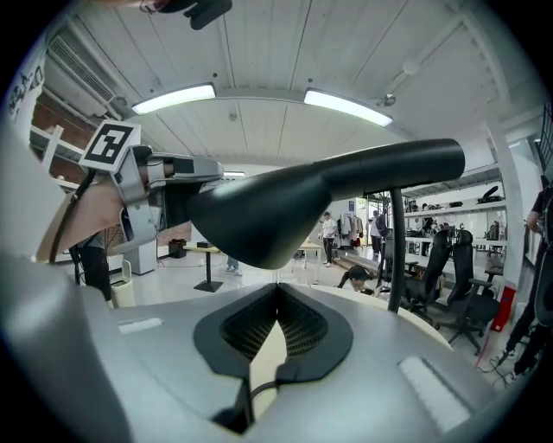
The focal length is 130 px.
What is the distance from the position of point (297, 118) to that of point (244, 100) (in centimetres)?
73.1

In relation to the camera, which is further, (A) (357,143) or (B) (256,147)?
(B) (256,147)

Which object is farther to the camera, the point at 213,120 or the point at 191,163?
the point at 213,120

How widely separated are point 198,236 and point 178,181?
14.318ft

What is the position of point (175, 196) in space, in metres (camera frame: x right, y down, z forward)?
(-0.122, -0.029, 0.130)

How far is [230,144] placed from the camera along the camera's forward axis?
212.8 centimetres

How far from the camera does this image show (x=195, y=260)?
2.743 metres

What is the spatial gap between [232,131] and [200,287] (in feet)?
7.966

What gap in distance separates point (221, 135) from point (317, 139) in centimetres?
161.3

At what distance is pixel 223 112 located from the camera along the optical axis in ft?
4.552

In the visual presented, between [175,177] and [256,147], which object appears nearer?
[175,177]

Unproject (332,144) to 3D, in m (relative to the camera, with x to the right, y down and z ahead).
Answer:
(0.925, -1.331, 2.005)

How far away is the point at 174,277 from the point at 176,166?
8.421 ft

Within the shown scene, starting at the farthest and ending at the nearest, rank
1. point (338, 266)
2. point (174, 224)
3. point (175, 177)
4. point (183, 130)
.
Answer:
point (338, 266), point (183, 130), point (174, 224), point (175, 177)

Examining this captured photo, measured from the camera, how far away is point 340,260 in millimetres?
3254

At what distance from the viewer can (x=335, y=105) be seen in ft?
3.101

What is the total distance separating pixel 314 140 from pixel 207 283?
283.4 cm

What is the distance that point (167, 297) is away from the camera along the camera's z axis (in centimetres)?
121.5

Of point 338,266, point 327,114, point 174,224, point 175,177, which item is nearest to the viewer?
point 175,177

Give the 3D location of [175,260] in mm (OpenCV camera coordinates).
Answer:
(-2480, 936, 2581)

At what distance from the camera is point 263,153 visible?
246.7cm

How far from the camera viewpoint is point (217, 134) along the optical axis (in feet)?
6.037

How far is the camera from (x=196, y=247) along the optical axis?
1532 mm
